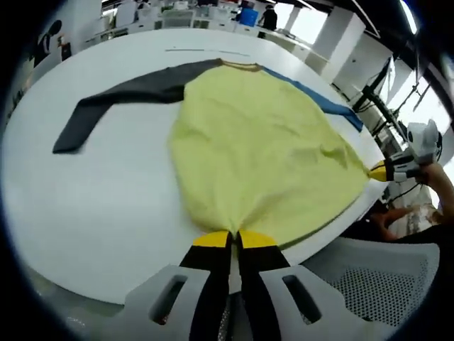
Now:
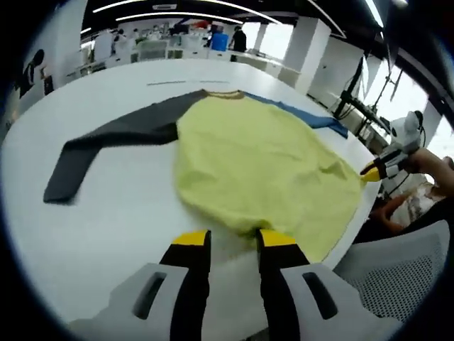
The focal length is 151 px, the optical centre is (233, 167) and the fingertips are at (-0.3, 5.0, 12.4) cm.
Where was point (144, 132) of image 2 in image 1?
[154, 92]
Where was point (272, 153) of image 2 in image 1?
[272, 124]
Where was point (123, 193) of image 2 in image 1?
[124, 144]
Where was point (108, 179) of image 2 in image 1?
[114, 131]
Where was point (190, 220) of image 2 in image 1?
[175, 175]
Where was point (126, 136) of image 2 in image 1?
[137, 95]
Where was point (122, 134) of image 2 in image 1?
[133, 93]
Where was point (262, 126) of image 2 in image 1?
[271, 99]
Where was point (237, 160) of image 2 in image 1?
[235, 125]
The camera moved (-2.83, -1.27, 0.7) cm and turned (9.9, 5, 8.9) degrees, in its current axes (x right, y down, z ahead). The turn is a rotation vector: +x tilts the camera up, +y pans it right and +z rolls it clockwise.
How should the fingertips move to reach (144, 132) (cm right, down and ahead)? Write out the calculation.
In image 1: (154, 92)
Lens distortion: too large to triangulate
Depth ≈ 20.2 cm
Right of the camera ≈ -13.9 cm
Down from the camera ≈ -5.5 cm
From the fingertips = (right, down, depth) - fingertips = (-13.9, -5.5, 20.2) - (-0.3, 5.0, 12.4) = (-13.6, -10.5, 7.8) cm
Between the fingers? no
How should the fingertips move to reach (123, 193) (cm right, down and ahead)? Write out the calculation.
In image 1: (124, 144)
Lens distortion: too large to triangulate
Depth ≈ 13.9 cm
Right of the camera ≈ -12.6 cm
Down from the camera ≈ 3.0 cm
From the fingertips = (right, down, depth) - fingertips = (-12.6, 3.0, 13.9) - (-0.3, 5.0, 12.4) = (-12.3, -2.0, 1.5) cm
Between the fingers? no
